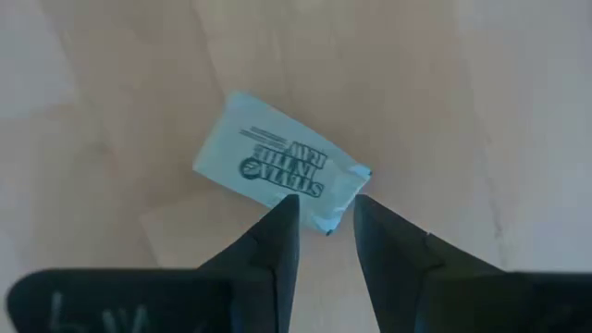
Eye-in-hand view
Prompt: Estimate depth: the spot at pixel (465, 129). A rough figure will do.
Response: About 120 millimeters.

Prompt: How much more depth does the whitish-green packet @ (278, 174) have than the spot at pixel (463, 271)? A rough figure will do.
Response: About 59 millimeters.

Prompt: Range to the spot at pixel (556, 81)? A rough figure will do.
Response: About 121 millimeters.

